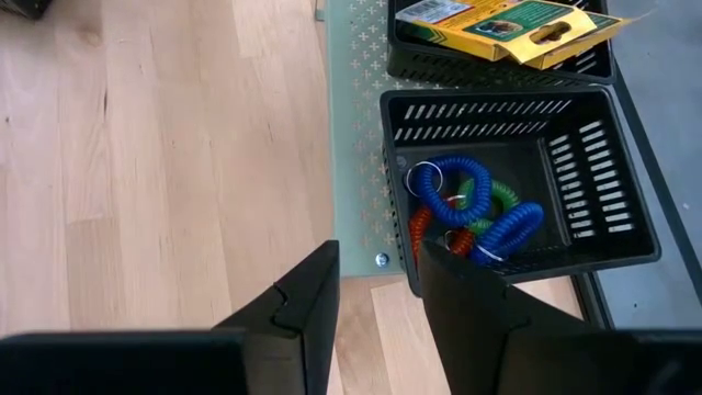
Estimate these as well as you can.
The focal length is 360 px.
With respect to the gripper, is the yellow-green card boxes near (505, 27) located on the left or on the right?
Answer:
Right
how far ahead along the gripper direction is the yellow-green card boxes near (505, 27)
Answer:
154 millimetres
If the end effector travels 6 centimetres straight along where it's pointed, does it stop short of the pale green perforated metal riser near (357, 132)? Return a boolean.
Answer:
True
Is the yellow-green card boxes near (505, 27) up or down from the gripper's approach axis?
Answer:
Up
